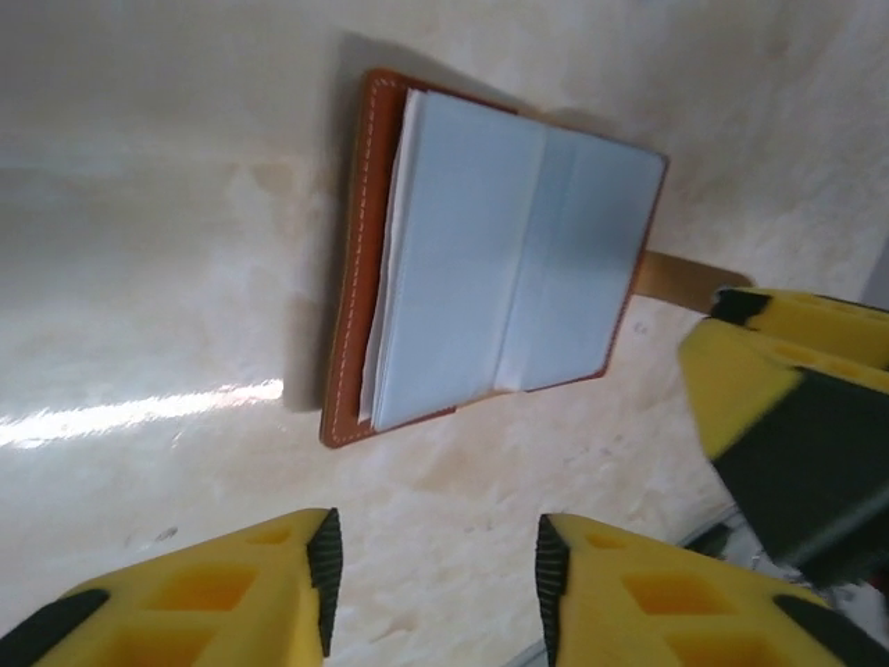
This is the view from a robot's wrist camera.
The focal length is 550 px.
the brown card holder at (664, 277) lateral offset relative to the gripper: Right by 10.2 cm.
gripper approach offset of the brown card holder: 16.6 cm.
